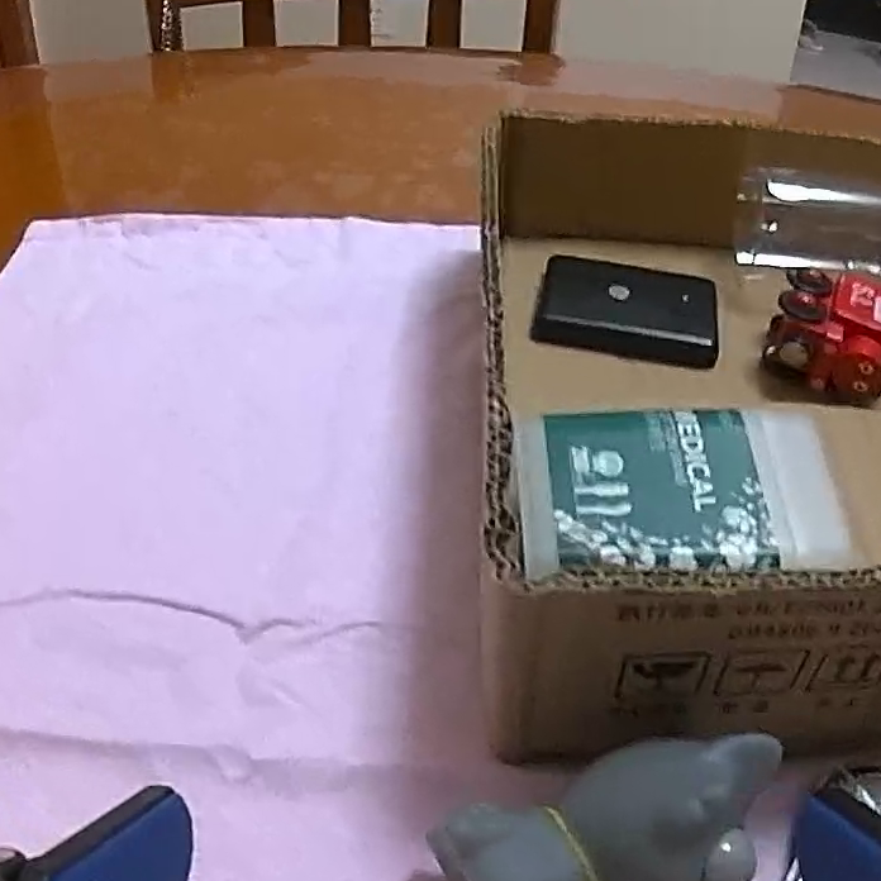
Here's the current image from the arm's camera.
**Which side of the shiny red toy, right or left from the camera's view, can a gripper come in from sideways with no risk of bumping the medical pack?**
Right

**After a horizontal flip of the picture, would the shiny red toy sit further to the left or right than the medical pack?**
Left

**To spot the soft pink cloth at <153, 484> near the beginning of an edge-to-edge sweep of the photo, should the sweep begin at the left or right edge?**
Left

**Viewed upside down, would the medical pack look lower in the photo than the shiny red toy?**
No

